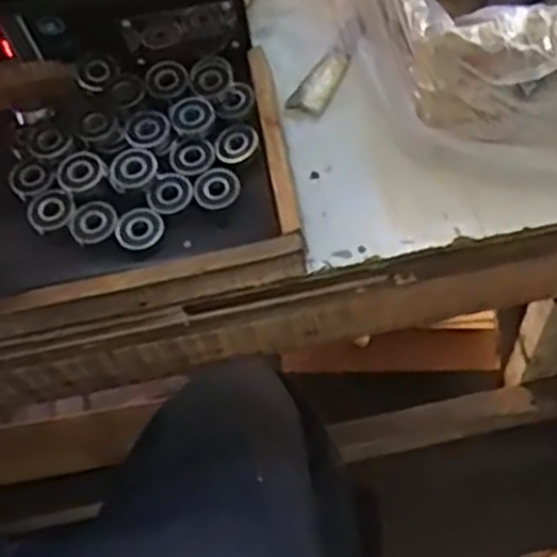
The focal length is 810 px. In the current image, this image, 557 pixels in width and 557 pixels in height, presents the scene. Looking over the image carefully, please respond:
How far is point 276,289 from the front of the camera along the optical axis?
22.14 inches

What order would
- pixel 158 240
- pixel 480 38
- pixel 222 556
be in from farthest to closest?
pixel 222 556
pixel 158 240
pixel 480 38

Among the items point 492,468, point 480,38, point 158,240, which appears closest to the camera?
point 480,38

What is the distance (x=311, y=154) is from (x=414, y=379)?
659 mm

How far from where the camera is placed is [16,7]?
527 millimetres

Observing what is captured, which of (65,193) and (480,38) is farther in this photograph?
(65,193)

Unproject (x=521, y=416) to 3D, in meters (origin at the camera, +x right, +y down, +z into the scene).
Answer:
(0.331, 0.188, 1.106)

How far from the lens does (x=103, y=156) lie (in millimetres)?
570

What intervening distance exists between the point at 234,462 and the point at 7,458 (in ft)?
1.672

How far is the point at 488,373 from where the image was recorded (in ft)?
3.834

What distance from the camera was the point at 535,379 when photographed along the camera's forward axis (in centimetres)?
110.0

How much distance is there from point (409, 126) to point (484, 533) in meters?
0.709

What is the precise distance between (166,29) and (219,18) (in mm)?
41

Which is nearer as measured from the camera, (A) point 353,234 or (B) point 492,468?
(A) point 353,234

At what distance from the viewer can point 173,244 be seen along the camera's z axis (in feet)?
1.795

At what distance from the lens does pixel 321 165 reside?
586 millimetres

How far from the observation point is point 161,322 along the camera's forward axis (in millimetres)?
575

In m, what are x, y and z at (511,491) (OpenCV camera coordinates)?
(0.318, 0.288, 1.116)

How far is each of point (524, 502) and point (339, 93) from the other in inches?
28.40

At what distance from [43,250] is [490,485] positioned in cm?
78.9

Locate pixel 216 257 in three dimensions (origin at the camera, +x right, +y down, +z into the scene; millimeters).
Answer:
(-38, -14, 516)

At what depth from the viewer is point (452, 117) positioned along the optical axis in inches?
21.23
